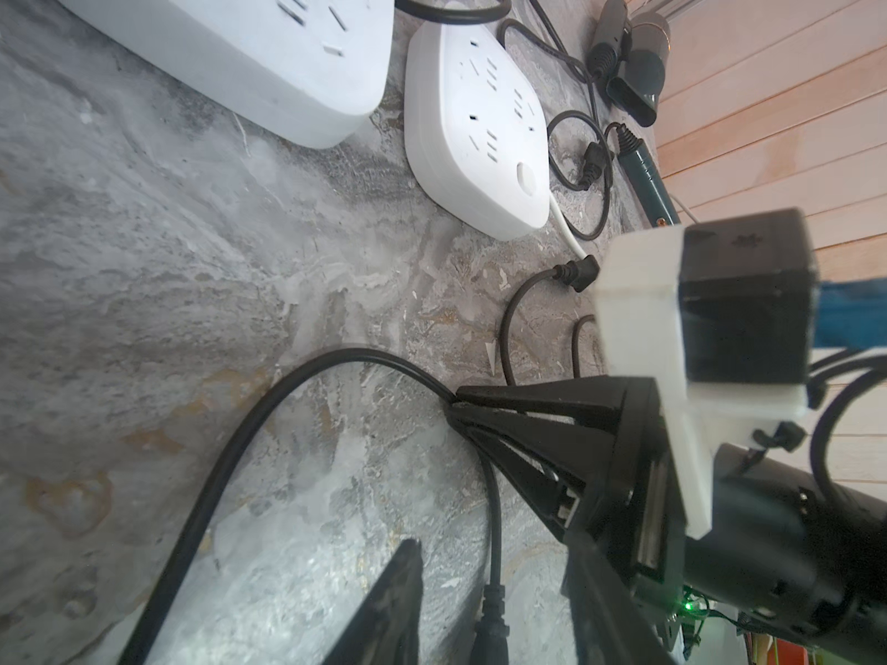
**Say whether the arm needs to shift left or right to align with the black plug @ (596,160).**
right

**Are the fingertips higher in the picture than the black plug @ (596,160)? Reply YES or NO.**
NO

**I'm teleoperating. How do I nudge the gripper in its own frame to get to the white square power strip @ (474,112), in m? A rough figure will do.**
left: 0.01, then up: 0.10, then forward: 0.15

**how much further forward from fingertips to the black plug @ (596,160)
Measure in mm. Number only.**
329

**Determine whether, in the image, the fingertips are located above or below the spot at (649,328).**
below

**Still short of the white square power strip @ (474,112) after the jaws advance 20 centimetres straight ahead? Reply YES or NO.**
NO

